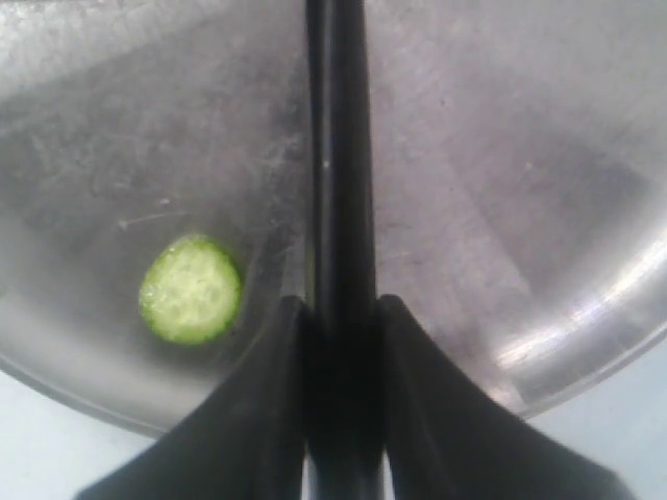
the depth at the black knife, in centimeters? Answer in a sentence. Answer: The camera is 10.9 centimetres from the black knife.
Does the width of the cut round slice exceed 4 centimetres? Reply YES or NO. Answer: NO
